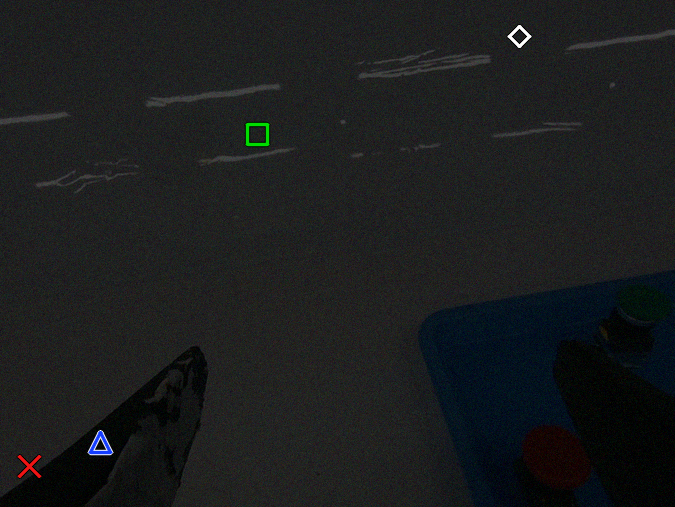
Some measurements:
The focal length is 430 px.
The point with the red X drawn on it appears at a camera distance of 36.6 centimeters.
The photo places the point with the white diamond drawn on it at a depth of 49.0 centimeters.
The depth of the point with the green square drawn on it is 50.1 centimeters.
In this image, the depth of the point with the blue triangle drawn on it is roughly 7.0 centimeters.
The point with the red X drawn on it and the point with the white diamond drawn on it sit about 65.4 centimeters from each other.
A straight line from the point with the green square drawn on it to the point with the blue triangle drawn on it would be 47.3 centimeters long.
